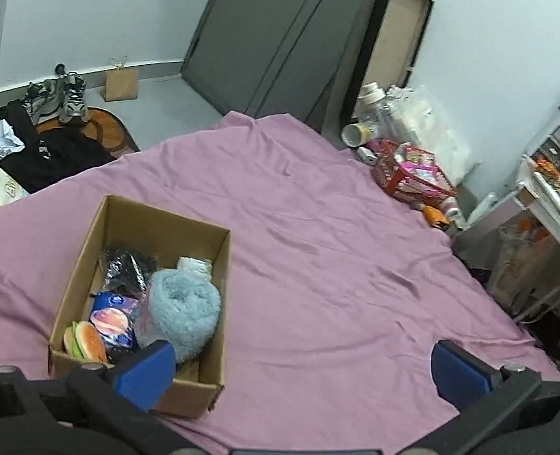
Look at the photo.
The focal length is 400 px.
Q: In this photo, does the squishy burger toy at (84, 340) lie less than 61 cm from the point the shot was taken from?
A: Yes.
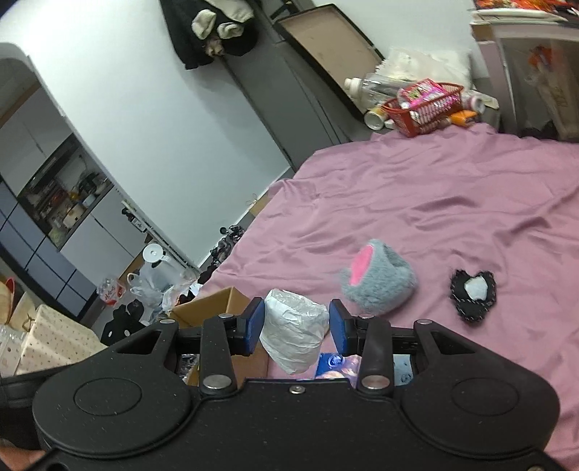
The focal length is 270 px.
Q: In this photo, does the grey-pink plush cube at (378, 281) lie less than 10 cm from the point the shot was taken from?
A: No.
